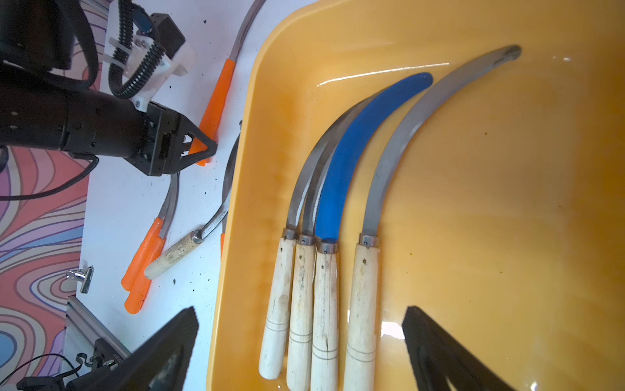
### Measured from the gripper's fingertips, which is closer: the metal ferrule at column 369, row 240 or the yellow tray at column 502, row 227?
The metal ferrule

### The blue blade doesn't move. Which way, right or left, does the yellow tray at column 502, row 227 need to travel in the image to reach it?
Left

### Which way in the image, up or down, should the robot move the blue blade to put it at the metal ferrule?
Down

